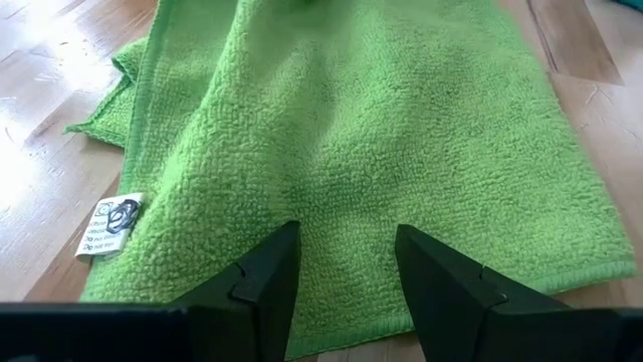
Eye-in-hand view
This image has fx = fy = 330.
In the image, the small white tag is, relative to the green towel at [356, 117], on the left.
Vertical direction in the photo, the green towel at [356, 117] to the small white tag: down.
